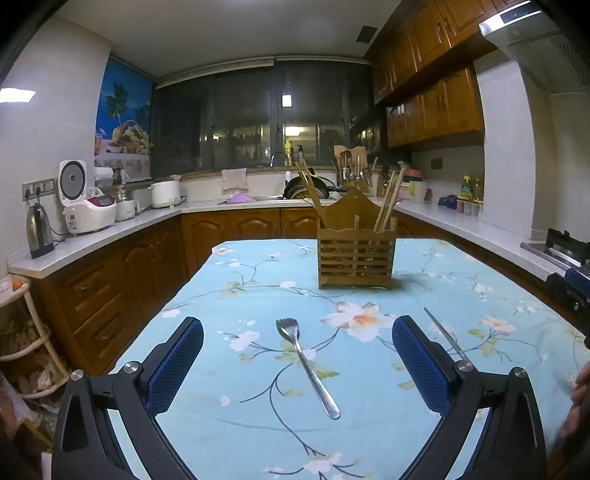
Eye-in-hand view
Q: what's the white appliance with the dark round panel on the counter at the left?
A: a rice cooker
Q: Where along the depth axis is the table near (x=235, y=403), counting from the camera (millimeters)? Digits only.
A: 181
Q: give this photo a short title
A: kitchen table seen from a gripper
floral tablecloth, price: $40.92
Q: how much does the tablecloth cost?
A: $40.92
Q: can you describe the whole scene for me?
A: it's a kitchen with brown wooden cabinets and a pale counter running around the walls under dark windows. in front is a table with a light blue floral cloth, holding a fork, another thin metal utensil and a slatted wooden holder with sticks in it. two black gripper fingers with blue pads reach in from the bottom.
